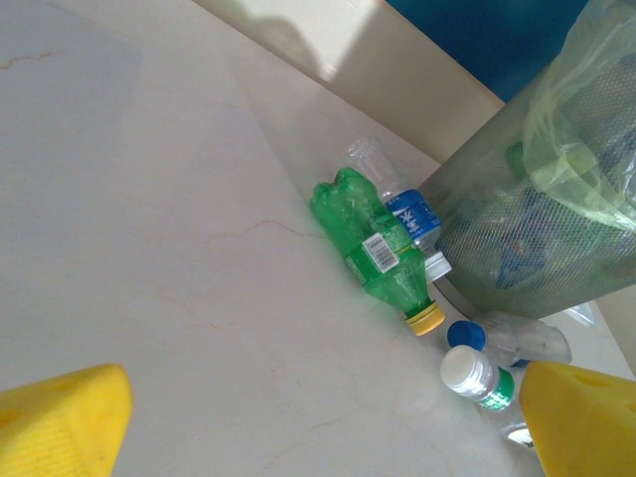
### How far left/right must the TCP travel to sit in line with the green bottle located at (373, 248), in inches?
Maybe 1.7 in right.

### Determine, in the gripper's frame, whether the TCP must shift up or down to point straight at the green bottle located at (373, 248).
It's down in the gripper's frame.

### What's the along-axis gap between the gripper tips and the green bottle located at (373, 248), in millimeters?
About 222 mm.

